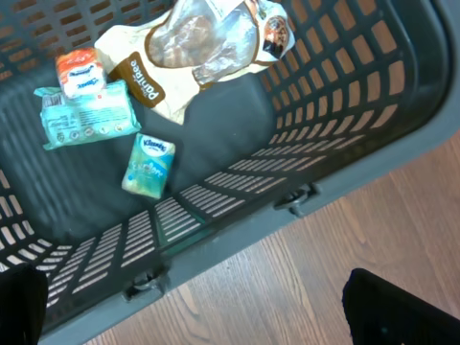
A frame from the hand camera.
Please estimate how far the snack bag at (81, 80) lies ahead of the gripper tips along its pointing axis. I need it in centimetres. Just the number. 29.7
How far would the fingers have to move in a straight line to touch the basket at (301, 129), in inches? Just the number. 12.2
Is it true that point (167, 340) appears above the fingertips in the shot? no
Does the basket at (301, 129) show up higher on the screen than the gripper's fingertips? yes
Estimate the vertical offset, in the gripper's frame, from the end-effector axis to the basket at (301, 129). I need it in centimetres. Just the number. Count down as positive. 4.2
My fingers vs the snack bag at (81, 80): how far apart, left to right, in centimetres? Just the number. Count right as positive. -12.5
